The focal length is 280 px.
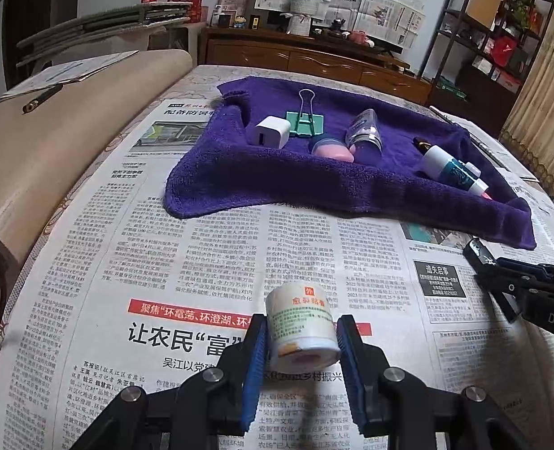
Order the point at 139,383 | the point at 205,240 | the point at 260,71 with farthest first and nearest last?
1. the point at 260,71
2. the point at 205,240
3. the point at 139,383

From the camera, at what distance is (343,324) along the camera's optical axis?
4.09 inches

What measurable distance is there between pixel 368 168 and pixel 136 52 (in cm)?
51.2

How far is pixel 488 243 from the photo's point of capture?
0.702 ft

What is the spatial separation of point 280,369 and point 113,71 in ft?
1.461

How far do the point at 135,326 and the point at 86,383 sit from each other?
0.142ft

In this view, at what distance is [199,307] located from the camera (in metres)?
0.138

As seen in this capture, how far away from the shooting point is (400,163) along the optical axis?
27.8 centimetres

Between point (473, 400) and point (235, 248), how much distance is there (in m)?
0.147

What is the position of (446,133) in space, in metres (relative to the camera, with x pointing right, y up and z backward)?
(0.256, 0.149, -0.352)

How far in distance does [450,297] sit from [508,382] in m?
0.080

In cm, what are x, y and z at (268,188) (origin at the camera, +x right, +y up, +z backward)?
(-0.6, 2.7, -19.8)

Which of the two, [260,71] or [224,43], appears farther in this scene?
[224,43]

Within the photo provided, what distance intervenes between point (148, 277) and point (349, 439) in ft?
0.447

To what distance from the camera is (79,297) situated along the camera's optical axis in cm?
12.7

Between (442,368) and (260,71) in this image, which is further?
(260,71)

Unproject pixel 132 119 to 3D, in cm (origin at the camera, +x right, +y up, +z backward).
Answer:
(-18.1, 13.4, -29.2)

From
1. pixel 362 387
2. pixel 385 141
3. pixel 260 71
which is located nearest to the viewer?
pixel 362 387

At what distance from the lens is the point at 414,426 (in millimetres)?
46

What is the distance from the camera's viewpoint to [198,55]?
1740mm

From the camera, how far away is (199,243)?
16.9 centimetres

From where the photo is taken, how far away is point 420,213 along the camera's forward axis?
0.672 feet

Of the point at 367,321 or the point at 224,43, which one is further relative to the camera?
the point at 224,43
